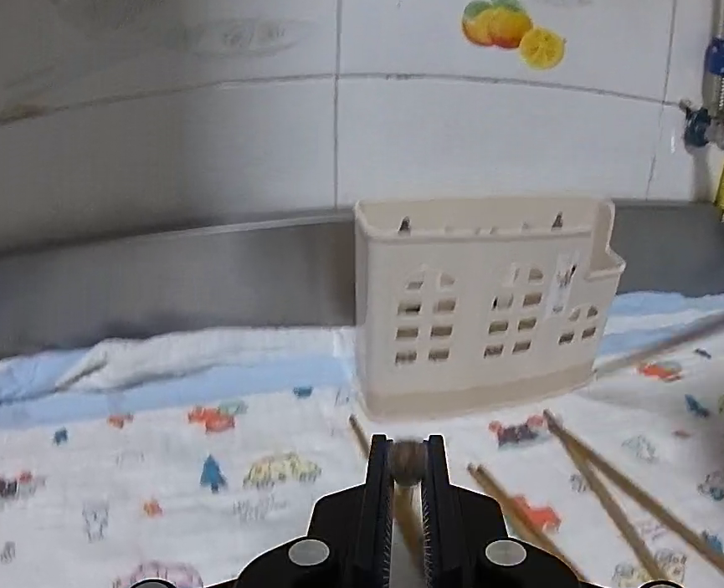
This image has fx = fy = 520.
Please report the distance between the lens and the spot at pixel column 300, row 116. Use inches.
Depth: 15.3 inches.
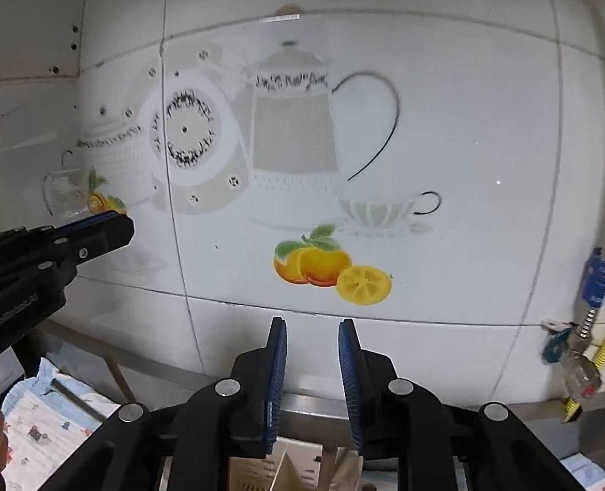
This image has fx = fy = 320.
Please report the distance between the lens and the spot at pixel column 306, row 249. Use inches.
Depth: 10.3 inches.
